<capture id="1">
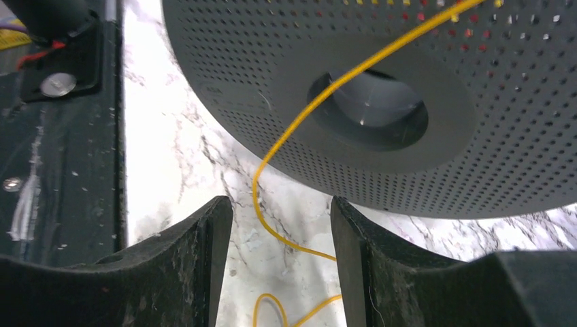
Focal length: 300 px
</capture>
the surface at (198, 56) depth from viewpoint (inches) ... 5.4
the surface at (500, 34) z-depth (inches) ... 3.1
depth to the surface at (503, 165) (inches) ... 4.7
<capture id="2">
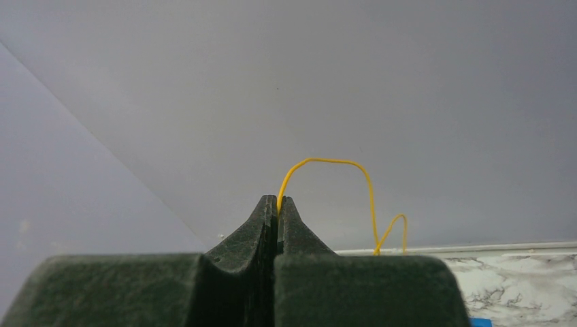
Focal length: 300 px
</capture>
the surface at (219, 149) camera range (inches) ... 27.4
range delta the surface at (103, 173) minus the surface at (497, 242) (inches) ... 6.0
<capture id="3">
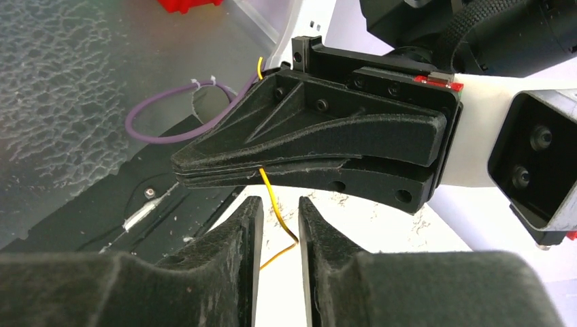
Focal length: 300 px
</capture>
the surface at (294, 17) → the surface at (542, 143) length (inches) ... 13.4
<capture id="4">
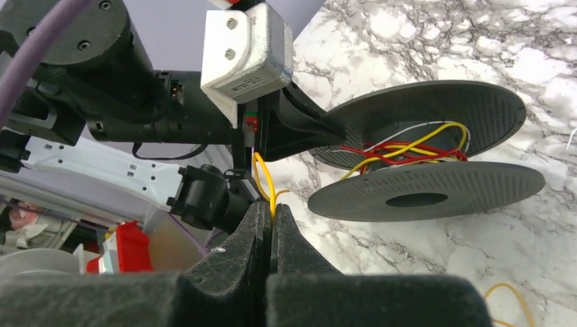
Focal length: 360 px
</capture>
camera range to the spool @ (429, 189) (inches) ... 10.5
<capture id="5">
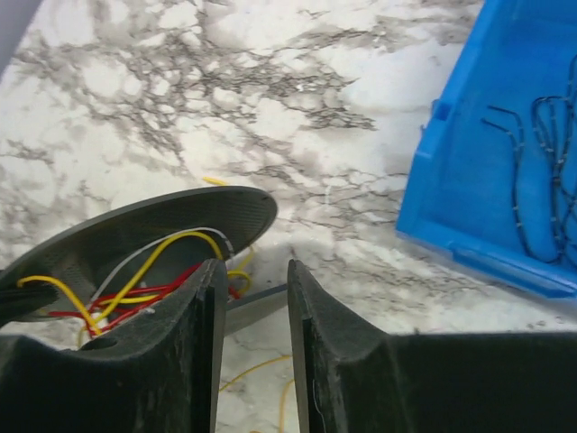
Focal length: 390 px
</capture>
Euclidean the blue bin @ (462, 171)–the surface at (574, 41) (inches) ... 5.4
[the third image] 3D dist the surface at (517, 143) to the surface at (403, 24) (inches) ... 5.4
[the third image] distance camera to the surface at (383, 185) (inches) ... 5.6
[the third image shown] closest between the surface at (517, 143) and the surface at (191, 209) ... surface at (517, 143)
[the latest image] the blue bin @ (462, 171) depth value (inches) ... 12.9
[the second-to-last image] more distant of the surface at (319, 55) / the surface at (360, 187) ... surface at (319, 55)
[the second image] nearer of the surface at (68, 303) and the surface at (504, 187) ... surface at (68, 303)
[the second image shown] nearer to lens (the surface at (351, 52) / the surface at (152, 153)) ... surface at (351, 52)
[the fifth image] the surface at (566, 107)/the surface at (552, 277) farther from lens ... surface at (566, 107)
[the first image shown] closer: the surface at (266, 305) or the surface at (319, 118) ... surface at (319, 118)
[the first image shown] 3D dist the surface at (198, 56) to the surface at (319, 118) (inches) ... 2.5
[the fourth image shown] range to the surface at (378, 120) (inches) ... 11.9
